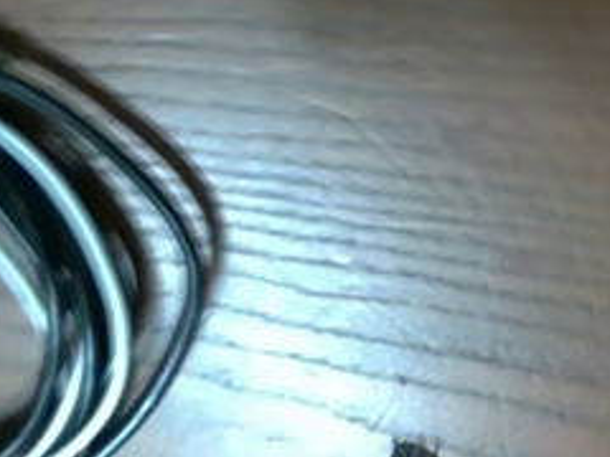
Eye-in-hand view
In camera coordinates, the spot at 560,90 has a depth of 153 mm.
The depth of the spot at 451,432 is 182 mm.
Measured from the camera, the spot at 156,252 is 175 mm away.
